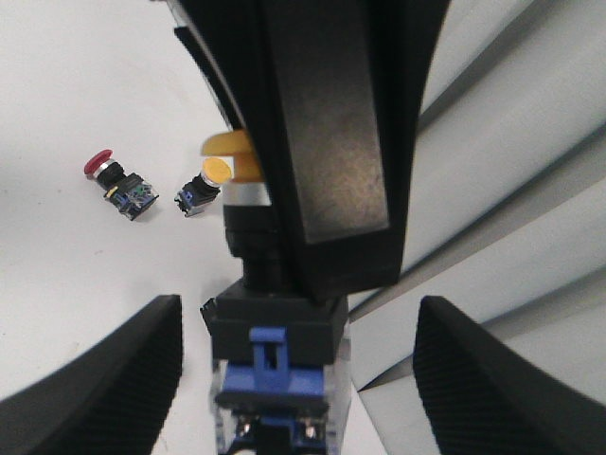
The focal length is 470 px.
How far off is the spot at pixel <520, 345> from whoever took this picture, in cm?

approx. 43.1 centimetres

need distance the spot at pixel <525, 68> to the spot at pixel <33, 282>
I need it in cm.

approx. 47.9 centimetres

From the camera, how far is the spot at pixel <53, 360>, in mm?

approx. 410 millimetres

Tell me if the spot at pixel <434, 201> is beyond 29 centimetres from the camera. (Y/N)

Y

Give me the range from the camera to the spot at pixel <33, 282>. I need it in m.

approx. 0.433 metres

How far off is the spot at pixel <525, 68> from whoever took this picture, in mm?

approx. 408 millimetres

